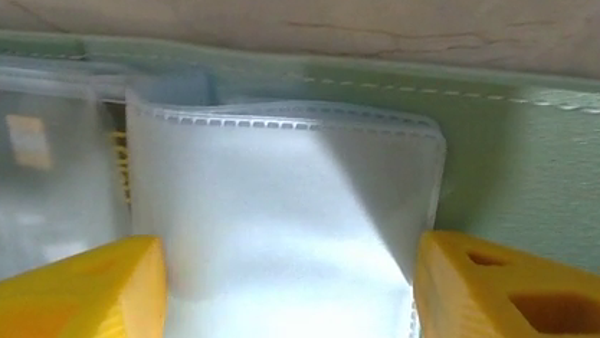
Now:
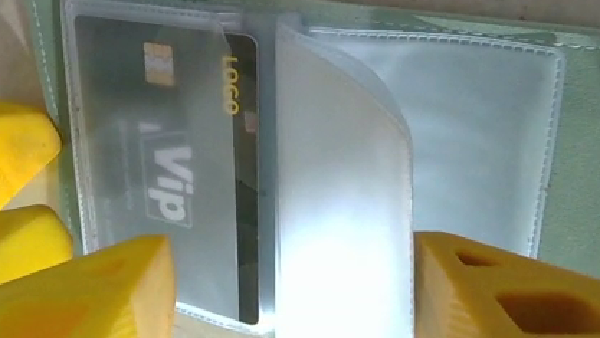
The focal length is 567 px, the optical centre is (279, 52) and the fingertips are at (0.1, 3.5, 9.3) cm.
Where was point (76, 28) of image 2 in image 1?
out of view
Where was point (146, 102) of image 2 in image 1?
[21, 188]
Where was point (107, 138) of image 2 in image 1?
out of view
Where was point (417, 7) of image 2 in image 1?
[370, 61]
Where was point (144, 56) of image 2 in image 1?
[9, 132]
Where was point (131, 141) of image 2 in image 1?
[13, 235]
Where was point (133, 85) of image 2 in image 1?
[2, 167]
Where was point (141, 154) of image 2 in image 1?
[27, 250]
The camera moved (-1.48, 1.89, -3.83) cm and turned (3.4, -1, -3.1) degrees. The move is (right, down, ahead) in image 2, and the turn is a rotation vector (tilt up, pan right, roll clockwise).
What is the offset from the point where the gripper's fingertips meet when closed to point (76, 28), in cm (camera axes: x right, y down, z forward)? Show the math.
In image 1: out of view, so can't triangulate
Estimated depth ≈ 15.2 cm
Right of the camera = (x - centre x) × depth / focal length = (76 - 279) × 15.2 / 567 = -5.4 cm
Down from the camera = (y - centre y) × depth / focal length = (28 - 52) × 15.2 / 567 = -0.6 cm
Offset = (right, down, depth) - fingertips = (-5.4, -0.6, 15.2) - (0.1, 3.5, 9.3) = (-5.5, -4.1, 5.9) cm
Between the fingers? no
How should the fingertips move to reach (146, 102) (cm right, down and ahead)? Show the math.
In image 1: (21, 188)
Lens distortion: small
Corrected for the turn = (21, 188) rotated by (-3.4, 1, 3.1) degrees = (21, 209)
Shift in x = 21 - 146 = -125 px
Pixels from centre = 21 - 279 = -258 px
Depth = (focal length × move right - pixels from centre × move ahead) / shift = (567 × (-1.48) - (-258) × (-3.83)) / (-125) = (-839.16 - 988.14) / (-125) = -1827.3 / (-125) = 14.6 cm
Right of the camera = (x - centre x) × depth / focal length = (146 - 279) × 14.6 / 567 = -3.4 cm
Down from the camera = (y - centre y) × depth / focal length = (102 - 52) × 14.6 / 567 = 1.3 cm
Offset = (right, down, depth) - fingertips = (-3.4, 1.3, 14.6) - (0.1, 3.5, 9.3) = (-3.5, -2.2, 5.3) cm
Between the fingers? no
